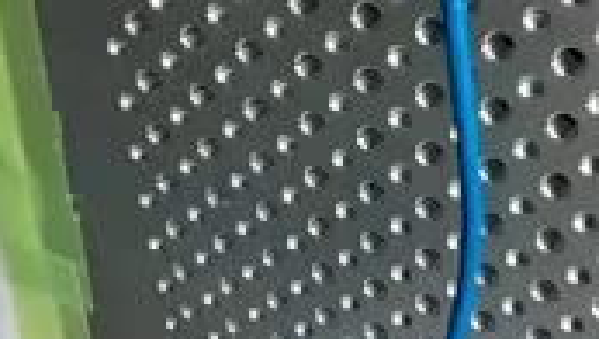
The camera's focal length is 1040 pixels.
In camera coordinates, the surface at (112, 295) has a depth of 43 centimetres.
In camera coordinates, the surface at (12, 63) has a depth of 39 centimetres.
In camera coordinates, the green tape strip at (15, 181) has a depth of 42 centimetres.
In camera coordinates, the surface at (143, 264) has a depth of 41 centimetres.
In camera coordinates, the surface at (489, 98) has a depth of 29 centimetres.
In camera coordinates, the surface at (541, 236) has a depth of 31 centimetres.
